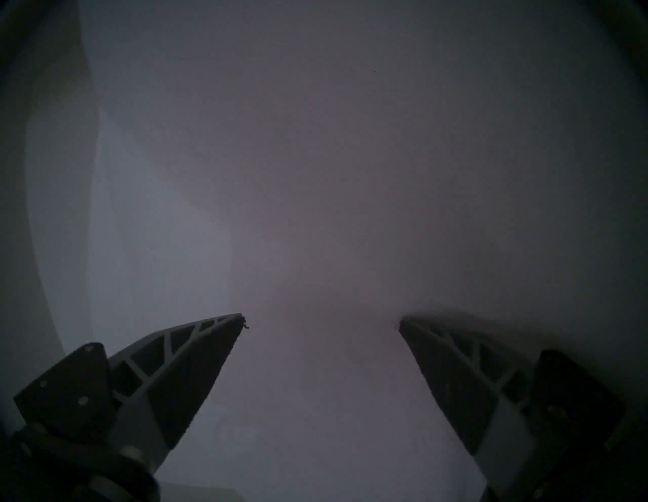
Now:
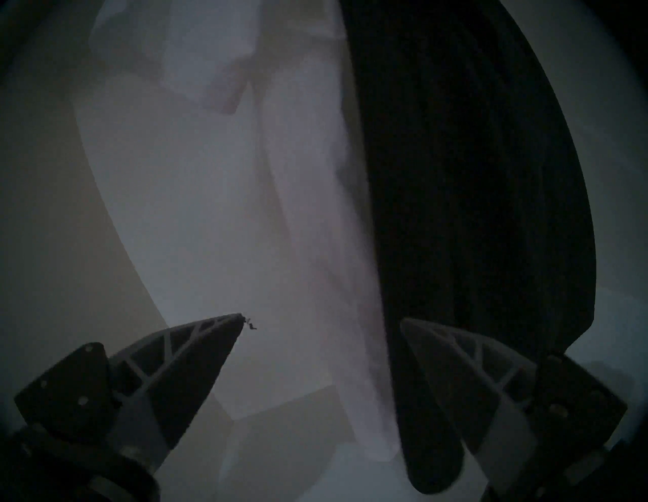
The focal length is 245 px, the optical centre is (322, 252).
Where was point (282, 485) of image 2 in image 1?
out of view
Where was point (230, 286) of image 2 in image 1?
hidden
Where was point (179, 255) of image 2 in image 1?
[87, 325]
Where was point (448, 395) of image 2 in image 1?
on the gripper
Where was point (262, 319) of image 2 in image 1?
hidden
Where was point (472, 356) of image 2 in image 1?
on the gripper
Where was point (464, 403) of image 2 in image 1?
on the gripper
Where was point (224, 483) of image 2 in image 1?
out of view
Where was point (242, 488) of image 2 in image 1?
out of view
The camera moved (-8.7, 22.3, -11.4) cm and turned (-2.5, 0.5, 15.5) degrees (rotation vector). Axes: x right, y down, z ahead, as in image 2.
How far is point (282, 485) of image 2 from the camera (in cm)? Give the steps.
Same point in image 1: out of view, so can't triangulate
Depth ~ 39.6 cm
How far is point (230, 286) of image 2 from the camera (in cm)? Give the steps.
Same point in image 1: hidden, so can't triangulate
Depth ~ 51.7 cm
